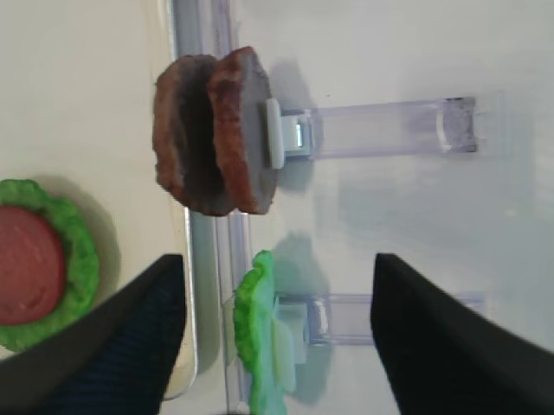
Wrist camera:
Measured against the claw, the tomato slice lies left.
